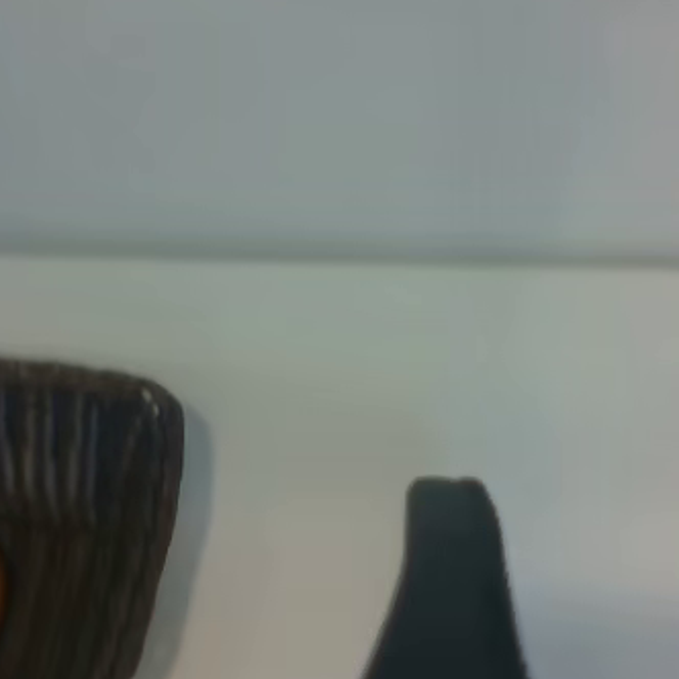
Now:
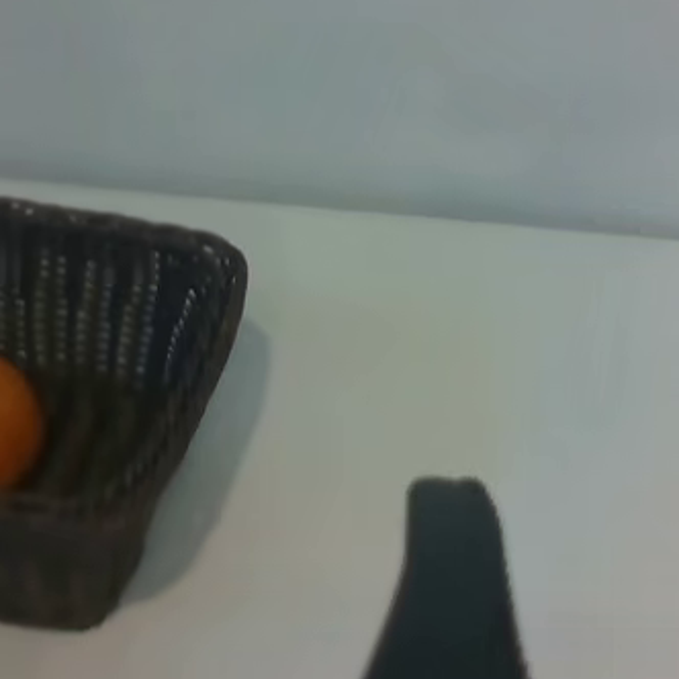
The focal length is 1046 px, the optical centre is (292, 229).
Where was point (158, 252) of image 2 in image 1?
[99, 398]
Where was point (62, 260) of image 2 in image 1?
[3, 409]
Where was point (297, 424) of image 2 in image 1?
[248, 529]
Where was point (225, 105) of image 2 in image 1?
[154, 178]
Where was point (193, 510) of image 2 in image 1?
[155, 641]
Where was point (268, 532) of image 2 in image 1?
[228, 660]
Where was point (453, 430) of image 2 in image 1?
[396, 522]
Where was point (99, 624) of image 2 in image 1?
out of view
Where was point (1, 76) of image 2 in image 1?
out of view
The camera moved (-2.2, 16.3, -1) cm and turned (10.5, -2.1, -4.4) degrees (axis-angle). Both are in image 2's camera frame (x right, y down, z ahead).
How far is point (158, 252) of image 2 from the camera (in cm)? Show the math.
Match in image 1: (99, 398)
Lens distortion: small
Corrected for the turn = (99, 398) rotated by (-10.5, 2.1, 4.4) degrees = (110, 586)
Parallax in y = 586 − 252 = 334 px
Pixels from centre = 586 − 229 = 357 px
Depth = (focal length × move down − pixels from centre × move ahead) / parallax = (1046 × 16.3 − 357 × (-1)) / 334 = (17049.8 − (-357)) / 334 = 17406.8 / 334 = 52.1 cm
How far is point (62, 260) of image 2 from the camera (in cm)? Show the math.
Match in image 1: (3, 409)
Lens distortion: small
Corrected for the turn = (3, 409) rotated by (-10.5, 2.1, 4.4) degrees = (10, 589)
Parallax in y = 589 − 260 = 329 px
Pixels from centre = 589 − 229 = 360 px
Depth = (focal length × move down − pixels from centre × move ahead) / parallax = (1046 × 16.3 − 360 × (-1)) / 329 = (17049.8 − (-360)) / 329 = 17409.8 / 329 = 52.9 cm
